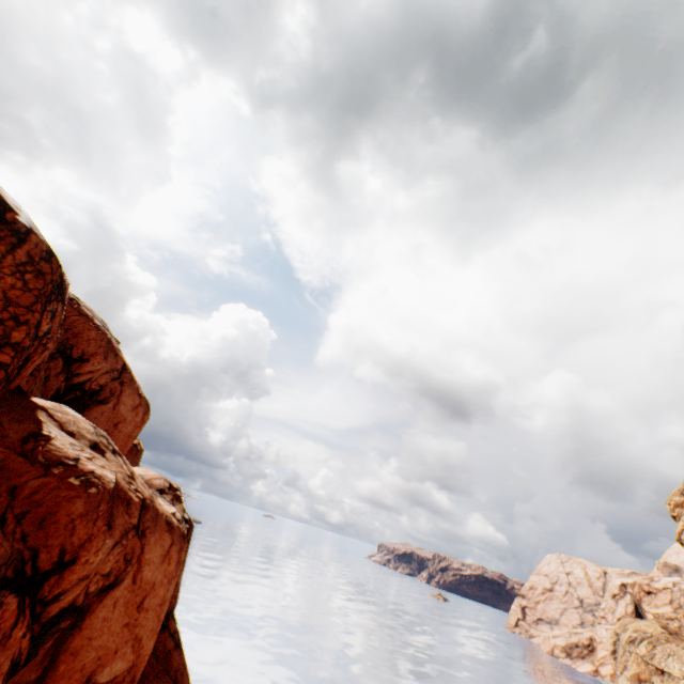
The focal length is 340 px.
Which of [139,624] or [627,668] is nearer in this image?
[139,624]

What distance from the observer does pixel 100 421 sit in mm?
27375

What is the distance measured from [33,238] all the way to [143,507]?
1307 centimetres

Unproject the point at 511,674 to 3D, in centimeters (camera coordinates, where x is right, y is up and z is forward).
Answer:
(3220, -6327, 6500)

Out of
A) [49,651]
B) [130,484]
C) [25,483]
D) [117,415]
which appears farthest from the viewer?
[117,415]

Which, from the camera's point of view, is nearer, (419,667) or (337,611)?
(419,667)

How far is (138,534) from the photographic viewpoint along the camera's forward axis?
16.5 m

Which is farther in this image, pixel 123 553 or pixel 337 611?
pixel 337 611

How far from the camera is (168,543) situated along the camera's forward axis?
1955cm

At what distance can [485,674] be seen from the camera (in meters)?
60.4

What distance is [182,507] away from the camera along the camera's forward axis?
32.3 meters

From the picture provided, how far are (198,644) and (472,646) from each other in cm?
6922

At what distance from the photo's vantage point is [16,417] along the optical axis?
1191 cm

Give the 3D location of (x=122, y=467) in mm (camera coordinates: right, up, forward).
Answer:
(-10957, -6265, 17062)

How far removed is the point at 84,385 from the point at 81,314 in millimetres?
4924

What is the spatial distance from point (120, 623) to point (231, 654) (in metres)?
33.9

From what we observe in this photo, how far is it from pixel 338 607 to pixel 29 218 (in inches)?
3543

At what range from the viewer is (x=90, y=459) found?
44.9 ft

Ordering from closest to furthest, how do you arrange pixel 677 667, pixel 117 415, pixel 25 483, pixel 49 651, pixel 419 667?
pixel 25 483, pixel 49 651, pixel 117 415, pixel 419 667, pixel 677 667

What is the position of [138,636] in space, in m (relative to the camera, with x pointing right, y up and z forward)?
(-10.09, -14.60, 16.95)

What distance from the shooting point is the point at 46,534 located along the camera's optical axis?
10.8m

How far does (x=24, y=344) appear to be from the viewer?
12344 millimetres

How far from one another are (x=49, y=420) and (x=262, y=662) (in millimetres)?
43292
